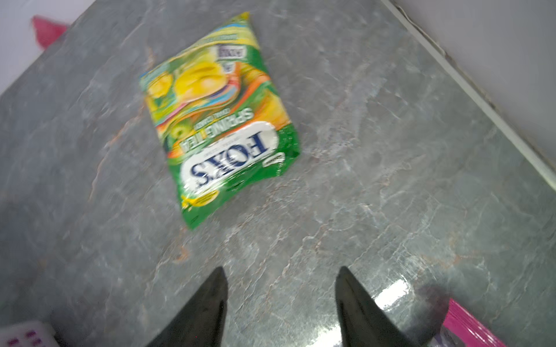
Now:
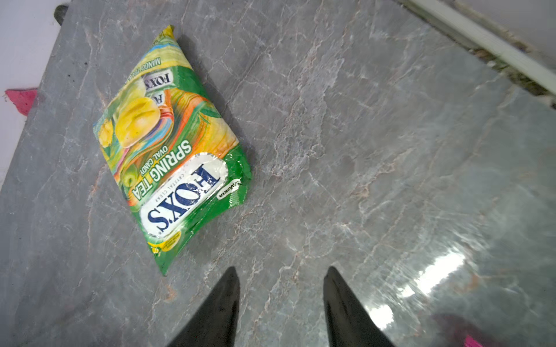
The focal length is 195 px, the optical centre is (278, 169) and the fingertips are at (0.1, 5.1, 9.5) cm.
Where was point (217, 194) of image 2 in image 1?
[263, 161]
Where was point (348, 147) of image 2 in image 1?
[379, 145]
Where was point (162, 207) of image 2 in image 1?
[209, 163]
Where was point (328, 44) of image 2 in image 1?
[375, 65]
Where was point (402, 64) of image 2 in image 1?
[426, 94]
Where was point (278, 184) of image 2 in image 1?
[315, 164]
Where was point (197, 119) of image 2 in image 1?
[262, 93]
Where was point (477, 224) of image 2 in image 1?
[462, 217]
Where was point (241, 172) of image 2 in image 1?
[287, 147]
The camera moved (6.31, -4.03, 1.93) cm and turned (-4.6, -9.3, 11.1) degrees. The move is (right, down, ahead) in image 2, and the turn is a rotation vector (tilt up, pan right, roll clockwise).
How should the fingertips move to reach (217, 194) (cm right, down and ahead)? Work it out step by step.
Match in image 1: (263, 161)
Lens distortion: small
Without the rotation = (263, 161) rotated by (4.6, 9.3, -11.1) degrees = (292, 145)
Disparity in x = 292 - 217 = 75 px
Pixels from centre = 292 - 278 = 14 px
Depth = (focal length * move right - pixels from centre * move ahead) / disparity = (195 * 6.31 - 14 * 1.93) / 75 = (1230.45 - 27.02) / 75 = 1203.43 / 75 = 16.0 cm
Right of the camera ≈ -5.0 cm
Down from the camera ≈ 1.9 cm
From the fingertips = (right, down, depth) - fingertips = (-5.0, 1.9, 16.0) - (0.1, 5.1, 9.5) = (-5.1, -3.2, 6.5) cm
Between the fingers? no
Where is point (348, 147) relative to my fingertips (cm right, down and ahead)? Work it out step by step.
Match in image 1: (379, 145)
Lens distortion: small
Without the rotation = (379, 145) rotated by (4.6, 9.3, -11.1) degrees = (416, 101)
Disparity in x = 416 - 348 = 68 px
Pixels from centre = 416 - 278 = 138 px
Depth = (focal length * move right - pixels from centre * move ahead) / disparity = (195 * 6.31 - 138 * 1.93) / 68 = (1230.45 - 266.34) / 68 = 964.11 / 68 = 14.2 cm
Right of the camera = (x - centre x) * depth / focal length = (348 - 278) * 14.2 / 195 = 5.1 cm
Down from the camera = (y - centre y) * depth / focal length = (147 - 169) * 14.2 / 195 = -1.6 cm
From the fingertips = (right, down, depth) - fingertips = (5.1, -1.6, 14.2) - (0.1, 5.1, 9.5) = (5.0, -6.7, 4.7) cm
Between the fingers? no
